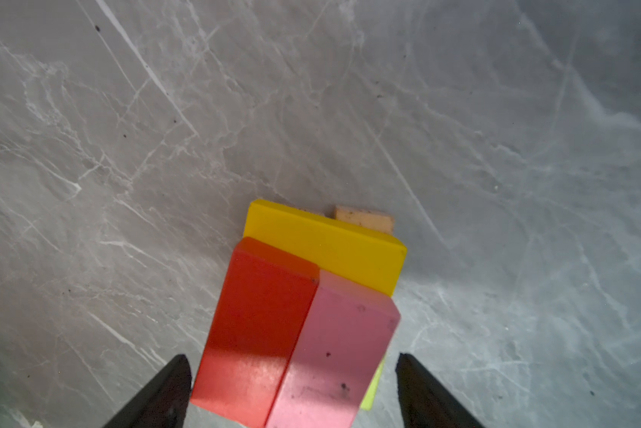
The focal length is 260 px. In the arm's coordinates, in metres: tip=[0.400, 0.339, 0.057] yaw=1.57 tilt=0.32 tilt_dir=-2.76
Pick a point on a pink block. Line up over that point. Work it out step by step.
Pink block: pixel (331, 364)
Where the gripper would land: (290, 368)
Error right in the picture ≈ 0.014 m
Error up in the picture ≈ 0.006 m
Picture right, in the arm's axes = (cos(yaw), sin(yaw)) = (cos(1.57), sin(1.57)) = (0.001, 1.000)
Picture up, in the arm's axes = (-sin(yaw), cos(yaw)) = (-1.000, 0.001)
Move = error right × picture right + error up × picture up = 0.014 × (0.001, 1.000) + 0.006 × (-1.000, 0.001) = (-0.006, 0.014) m
Target = tip + move = (0.400, 0.339) + (-0.006, 0.014) = (0.394, 0.353) m
Distance to move = √((-0.006)² + 0.014²) = 0.015 m
Lined up before the move (within 0.02 m)? 0.015 < 0.02, so yes
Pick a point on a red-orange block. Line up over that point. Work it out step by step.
Red-orange block: pixel (256, 328)
Where the gripper would land: (290, 368)
Error right in the picture ≈ -0.011 m
Error up in the picture ≈ 0.017 m
Picture right, in the arm's axes = (cos(yaw), sin(yaw)) = (cos(1.57), sin(1.57)) = (0.001, 1.000)
Picture up, in the arm's axes = (-sin(yaw), cos(yaw)) = (-1.000, 0.001)
Move = error right × picture right + error up × picture up = -0.011 × (0.001, 1.000) + 0.017 × (-1.000, 0.001) = (-0.017, -0.011) m
Target = tip + move = (0.400, 0.339) + (-0.017, -0.011) = (0.383, 0.328) m
Distance to move = √((-0.017)² + (-0.011)²) = 0.02025 m
Lined up before the move (within 0.02 m)? 0.02025 ≥ 0.02, so no
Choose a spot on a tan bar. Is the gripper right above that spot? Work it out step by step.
Tan bar: pixel (365, 219)
Where the gripper would land: (290, 368)
Error right in the picture ≈ 0.029 m
Error up in the picture ≈ 0.048 m
Picture right, in the arm's axes = (cos(yaw), sin(yaw)) = (cos(1.57), sin(1.57)) = (0.001, 1.000)
Picture up, in the arm's axes = (-sin(yaw), cos(yaw)) = (-1.000, 0.001)
Move = error right × picture right + error up × picture up = 0.029 × (0.001, 1.000) + 0.048 × (-1.000, 0.001) = (-0.048, 0.029) m
Target = tip + move = (0.400, 0.339) + (-0.048, 0.029) = (0.352, 0.368) m
Distance to move = √((-0.048)² + 0.029²) = 0.056 m
Lined up (within 0.02 m)? 0.056 ≥ 0.02, so no
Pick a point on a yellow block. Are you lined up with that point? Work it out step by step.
Yellow block: pixel (331, 245)
Where the gripper would land: (290, 368)
Error right in the picture ≈ 0.014 m
Error up in the picture ≈ 0.041 m
Picture right, in the arm's axes = (cos(yaw), sin(yaw)) = (cos(1.57), sin(1.57)) = (0.001, 1.000)
Picture up, in the arm's axes = (-sin(yaw), cos(yaw)) = (-1.000, 0.001)
Move = error right × picture right + error up × picture up = 0.014 × (0.001, 1.000) + 0.041 × (-1.000, 0.001) = (-0.041, 0.014) m
Target = tip + move = (0.400, 0.339) + (-0.041, 0.014) = (0.359, 0.353) m
Distance to move = √((-0.041)² + 0.014²) = 0.043 m
Lined up (within 0.02 m)? 0.043 ≥ 0.02, so no
